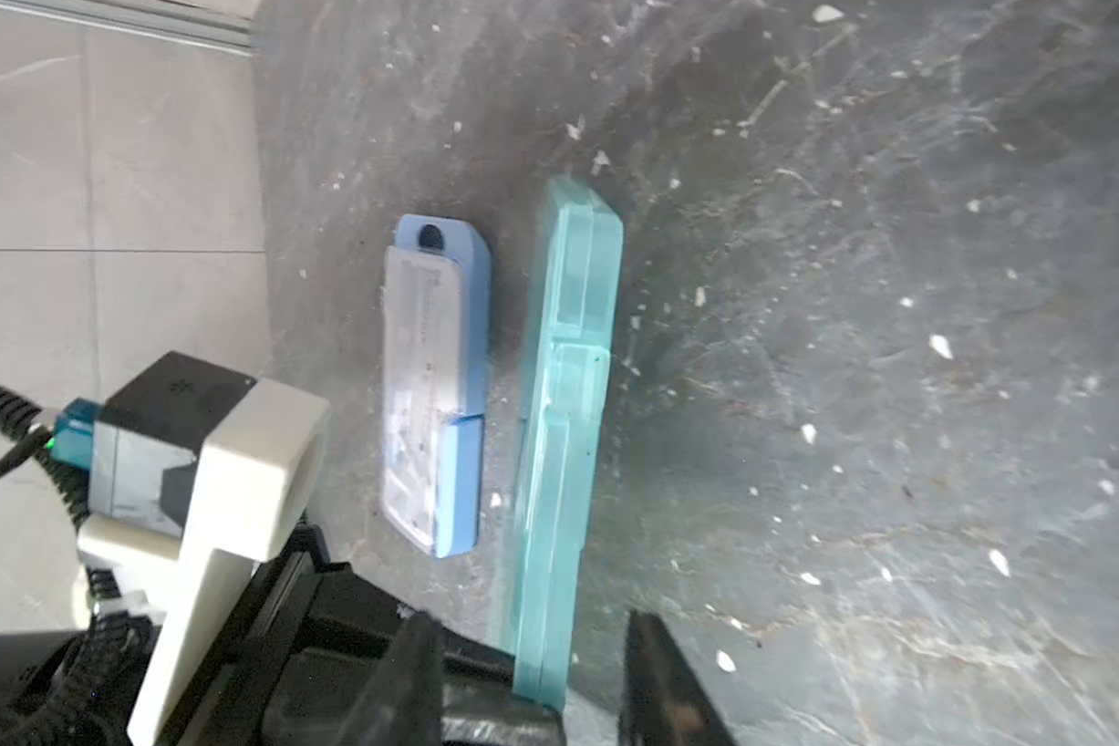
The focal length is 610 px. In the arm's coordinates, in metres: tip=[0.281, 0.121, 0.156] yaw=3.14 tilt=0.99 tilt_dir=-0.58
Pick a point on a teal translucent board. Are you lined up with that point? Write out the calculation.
Teal translucent board: pixel (532, 632)
Going straight down, the gripper lands at: (925, 476)
Error right in the picture ≈ -0.062 m
Error up in the picture ≈ -0.036 m
Picture right, in the arm's axes = (cos(yaw), sin(yaw)) = (cos(3.14), sin(3.14)) = (-1.000, 0.002)
Picture up, in the arm's axes = (-sin(yaw), cos(yaw)) = (-0.002, -1.000)
Move = error right × picture right + error up × picture up = -0.062 × (-1.000, 0.002) + (-0.036) × (-0.002, -1.000) = (0.062, 0.036) m
New position = tip + move = (0.281, 0.121) + (0.062, 0.036) = (0.343, 0.157) m
Distance to move = √(0.062² + 0.036²) = 0.072 m
Lined up (within 0.02 m)? 0.072 ≥ 0.02, so no
